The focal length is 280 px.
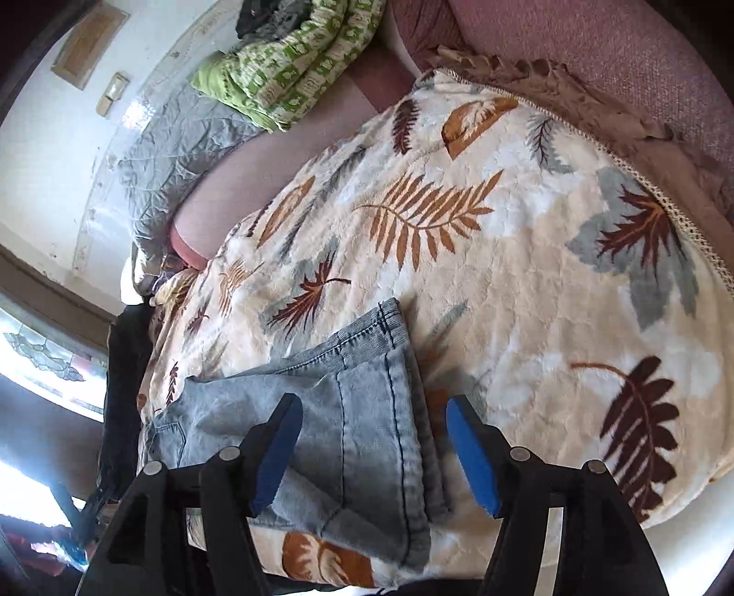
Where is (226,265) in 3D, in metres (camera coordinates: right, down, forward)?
(-0.322, -0.130, 0.558)

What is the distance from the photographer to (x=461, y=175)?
265 mm

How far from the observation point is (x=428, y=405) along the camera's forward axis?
0.187 m

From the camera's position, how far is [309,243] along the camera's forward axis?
0.372 metres

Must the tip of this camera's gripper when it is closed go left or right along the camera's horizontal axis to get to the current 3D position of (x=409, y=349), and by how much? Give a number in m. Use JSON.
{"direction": "right", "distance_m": 0.027}

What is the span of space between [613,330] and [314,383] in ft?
0.794

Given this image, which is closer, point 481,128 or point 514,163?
point 514,163

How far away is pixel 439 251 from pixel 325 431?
7.22 inches

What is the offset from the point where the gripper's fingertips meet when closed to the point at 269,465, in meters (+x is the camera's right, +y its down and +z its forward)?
(-0.033, 0.008, -0.053)

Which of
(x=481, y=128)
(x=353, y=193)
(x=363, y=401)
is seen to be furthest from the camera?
(x=353, y=193)

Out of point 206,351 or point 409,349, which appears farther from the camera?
point 206,351

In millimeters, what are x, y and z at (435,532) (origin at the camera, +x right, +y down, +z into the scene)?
(42, 140, 146)

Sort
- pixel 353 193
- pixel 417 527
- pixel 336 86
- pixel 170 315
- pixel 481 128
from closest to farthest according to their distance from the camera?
pixel 417 527, pixel 481 128, pixel 353 193, pixel 336 86, pixel 170 315

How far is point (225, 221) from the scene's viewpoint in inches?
25.31

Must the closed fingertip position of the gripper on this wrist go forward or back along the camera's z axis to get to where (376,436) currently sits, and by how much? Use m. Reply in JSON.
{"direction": "forward", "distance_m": 0.057}

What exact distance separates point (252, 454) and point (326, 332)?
0.695 ft

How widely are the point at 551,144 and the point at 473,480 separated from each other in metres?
0.313

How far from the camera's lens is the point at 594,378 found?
12.7cm

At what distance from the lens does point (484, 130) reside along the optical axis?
0.880 feet

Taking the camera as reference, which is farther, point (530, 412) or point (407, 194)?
point (407, 194)

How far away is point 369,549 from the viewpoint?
12.9 cm

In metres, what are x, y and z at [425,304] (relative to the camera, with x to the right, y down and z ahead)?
(0.043, -0.015, 0.227)

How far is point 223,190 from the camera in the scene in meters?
0.585

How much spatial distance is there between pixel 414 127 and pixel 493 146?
0.167 metres

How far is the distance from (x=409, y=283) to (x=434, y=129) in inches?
10.20

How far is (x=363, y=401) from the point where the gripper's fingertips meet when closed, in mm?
81

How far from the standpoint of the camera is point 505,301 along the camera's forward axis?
0.184 m
